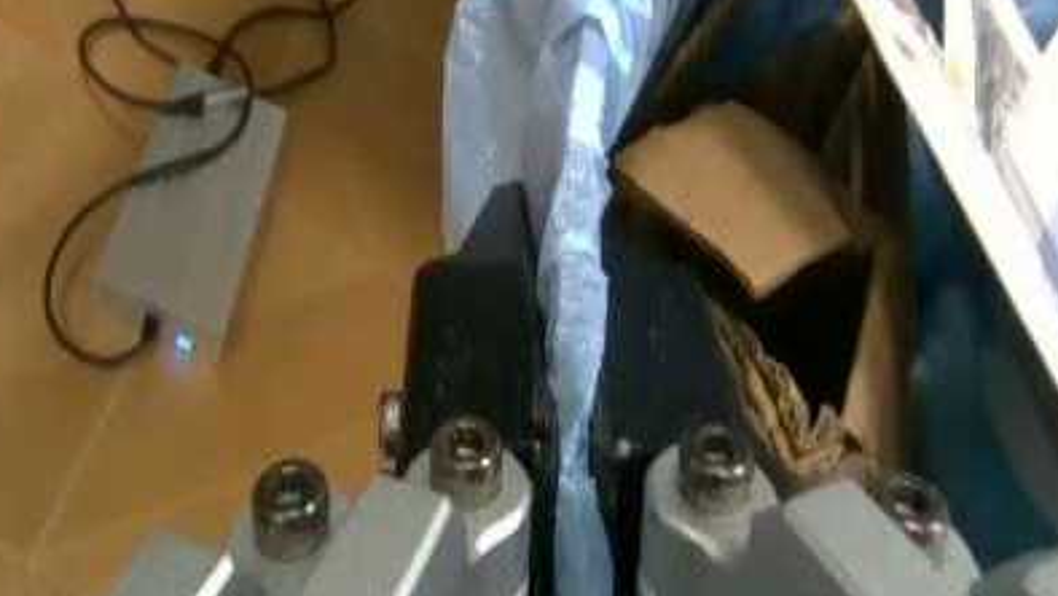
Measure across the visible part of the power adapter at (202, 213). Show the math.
True size: about 13.1 cm
Opposite edges: (139, 188), (258, 236)
Apparent size = sqrt((258 - 139)^2 + (236 - 188)^2) = 128 px
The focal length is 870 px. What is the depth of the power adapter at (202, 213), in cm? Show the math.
Depth = focal length * true size / apparent size = 870 * 13.1 / 128 = 89.0 cm
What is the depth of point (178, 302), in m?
0.887
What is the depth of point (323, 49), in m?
1.173
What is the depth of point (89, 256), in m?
0.911
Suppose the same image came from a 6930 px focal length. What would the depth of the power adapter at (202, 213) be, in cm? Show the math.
Depth = focal length * true size / apparent size = 6930 * 13.1 / 128 = 709.2 cm
